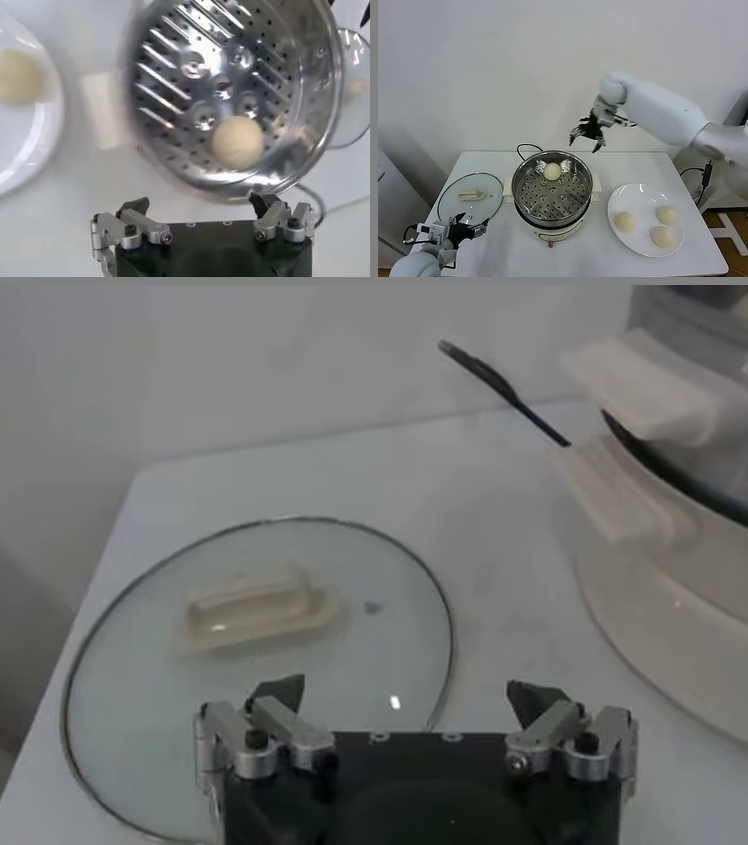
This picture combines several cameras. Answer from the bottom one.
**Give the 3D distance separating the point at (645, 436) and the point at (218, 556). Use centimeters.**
roughly 34.5 cm

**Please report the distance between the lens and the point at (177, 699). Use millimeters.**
roughly 337 mm

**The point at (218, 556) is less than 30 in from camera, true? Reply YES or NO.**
YES

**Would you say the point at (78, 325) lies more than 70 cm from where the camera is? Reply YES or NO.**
NO

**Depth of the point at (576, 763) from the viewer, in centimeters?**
roughly 14.6 cm

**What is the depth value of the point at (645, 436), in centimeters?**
roughly 19.6 cm

